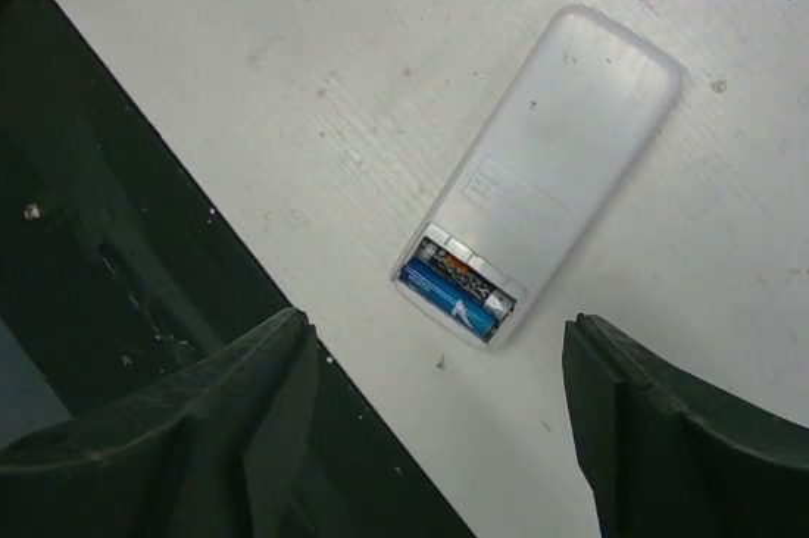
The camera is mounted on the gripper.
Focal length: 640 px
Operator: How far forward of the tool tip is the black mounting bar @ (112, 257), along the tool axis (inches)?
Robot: 4.3
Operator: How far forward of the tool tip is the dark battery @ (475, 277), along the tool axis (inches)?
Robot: 2.7
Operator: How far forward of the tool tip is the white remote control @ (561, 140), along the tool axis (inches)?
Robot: 3.9
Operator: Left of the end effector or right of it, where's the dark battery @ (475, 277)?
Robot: right
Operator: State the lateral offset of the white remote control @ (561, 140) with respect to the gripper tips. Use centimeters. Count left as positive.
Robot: -4.4
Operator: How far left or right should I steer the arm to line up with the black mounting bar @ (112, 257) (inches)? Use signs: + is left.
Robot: +6.3
